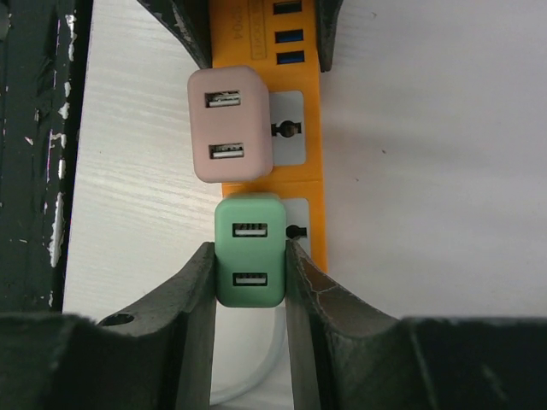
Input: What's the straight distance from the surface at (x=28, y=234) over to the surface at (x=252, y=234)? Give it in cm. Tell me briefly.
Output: ~17.0cm
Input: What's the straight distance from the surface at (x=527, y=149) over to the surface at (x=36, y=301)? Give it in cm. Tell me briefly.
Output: ~29.8cm
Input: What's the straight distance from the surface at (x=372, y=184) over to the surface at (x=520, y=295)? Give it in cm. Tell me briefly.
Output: ~10.4cm
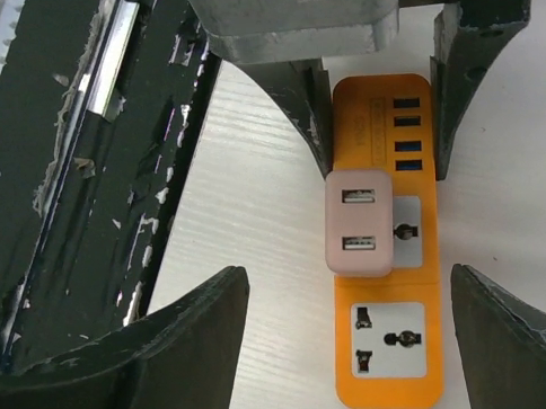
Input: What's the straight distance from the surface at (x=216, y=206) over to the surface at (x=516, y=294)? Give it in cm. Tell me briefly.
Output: ~16.6cm
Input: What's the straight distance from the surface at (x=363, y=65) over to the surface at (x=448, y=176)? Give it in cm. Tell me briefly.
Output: ~7.8cm
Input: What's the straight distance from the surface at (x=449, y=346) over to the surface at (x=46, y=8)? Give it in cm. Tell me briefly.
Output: ~29.7cm
